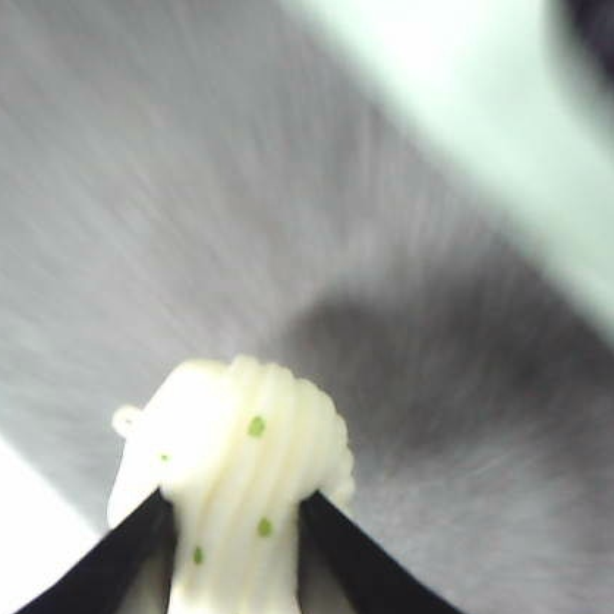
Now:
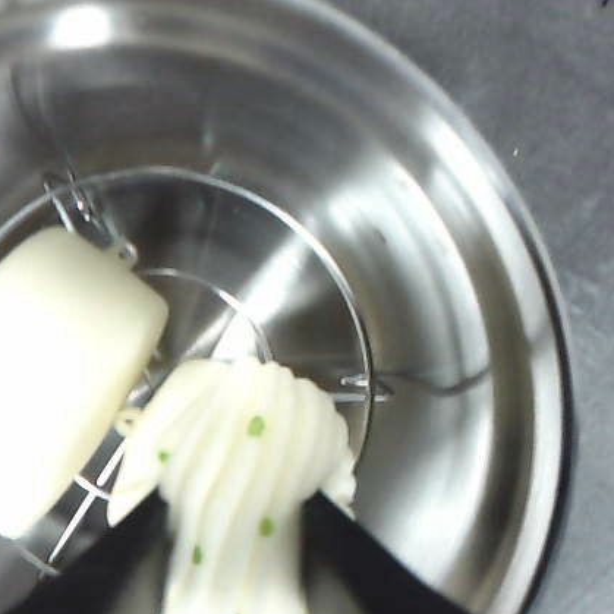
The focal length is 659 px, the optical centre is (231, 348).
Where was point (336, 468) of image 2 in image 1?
moved
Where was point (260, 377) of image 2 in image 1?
moved
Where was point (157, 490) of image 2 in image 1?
moved
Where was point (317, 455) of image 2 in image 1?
moved
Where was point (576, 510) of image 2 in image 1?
out of view
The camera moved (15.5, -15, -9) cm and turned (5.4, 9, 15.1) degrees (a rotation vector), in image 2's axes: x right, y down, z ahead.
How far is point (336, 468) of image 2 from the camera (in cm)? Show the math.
In image 1: it moved, so can't triangulate
Estimated depth ≈ 11.6 cm
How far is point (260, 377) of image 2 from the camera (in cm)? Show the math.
In image 1: it moved, so can't triangulate
Estimated depth ≈ 11.8 cm
